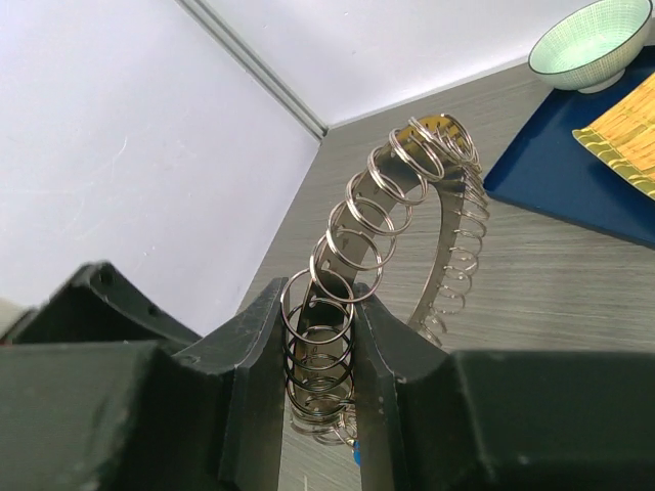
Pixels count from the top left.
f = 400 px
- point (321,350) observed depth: 4.9 inches.
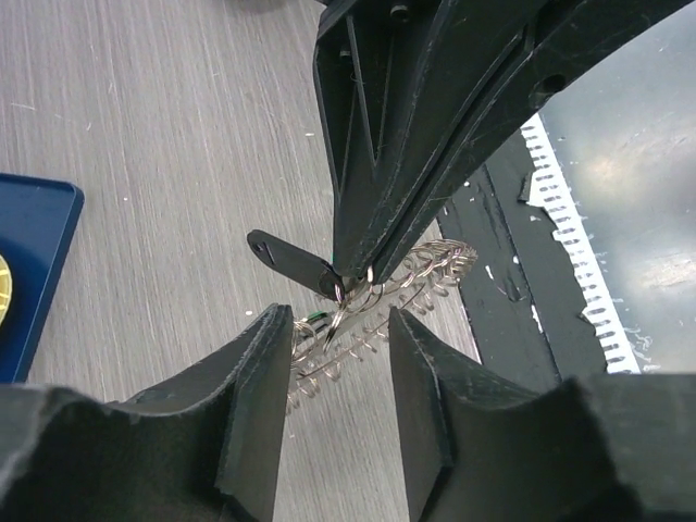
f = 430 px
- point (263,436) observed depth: 3.7 inches.
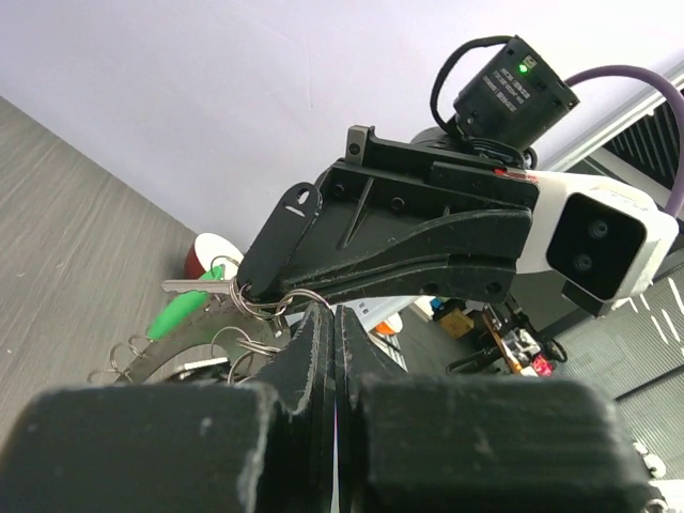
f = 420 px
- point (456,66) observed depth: 28.5 inches.
